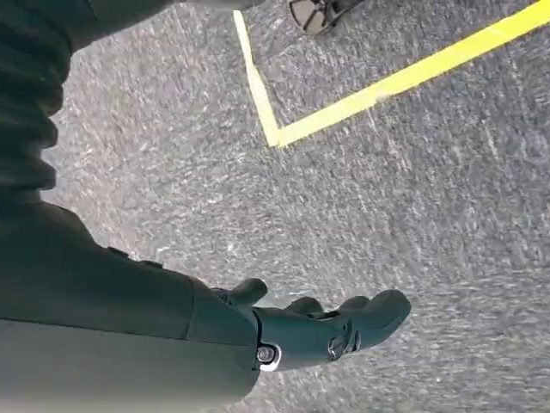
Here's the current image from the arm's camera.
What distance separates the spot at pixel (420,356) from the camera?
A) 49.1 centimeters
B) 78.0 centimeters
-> B
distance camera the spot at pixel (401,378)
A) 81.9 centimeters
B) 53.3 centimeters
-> A
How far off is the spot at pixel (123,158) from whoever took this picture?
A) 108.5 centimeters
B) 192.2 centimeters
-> A
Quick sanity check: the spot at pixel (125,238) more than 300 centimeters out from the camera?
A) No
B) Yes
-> A
